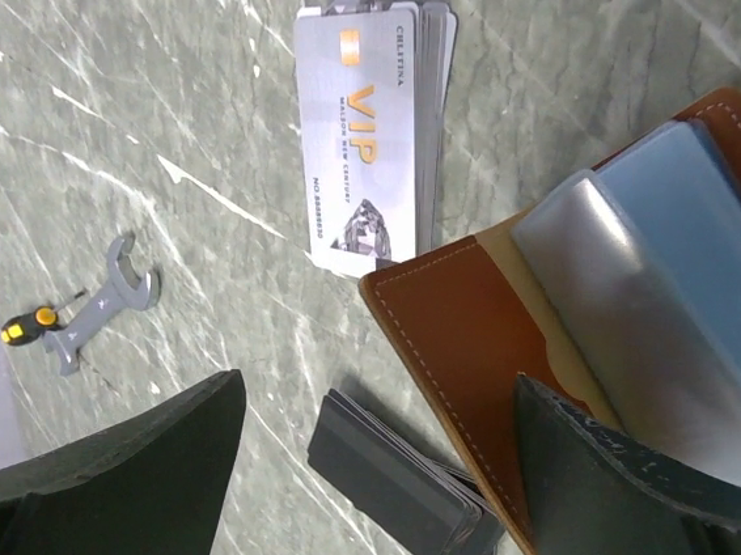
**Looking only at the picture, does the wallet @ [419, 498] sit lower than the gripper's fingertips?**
Yes.

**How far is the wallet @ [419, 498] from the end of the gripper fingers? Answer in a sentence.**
The distance from the fingertips to the wallet @ [419, 498] is 13.1 centimeters.

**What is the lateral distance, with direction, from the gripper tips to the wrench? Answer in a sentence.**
I need to move sideways to line up with the wrench, and the move is 17.3 centimeters to the left.

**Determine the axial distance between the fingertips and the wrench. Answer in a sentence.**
Ignoring sideways offset, the wrench is ahead of the fingertips along the approach axis by 16.4 centimeters.

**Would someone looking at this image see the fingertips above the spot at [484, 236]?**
No.

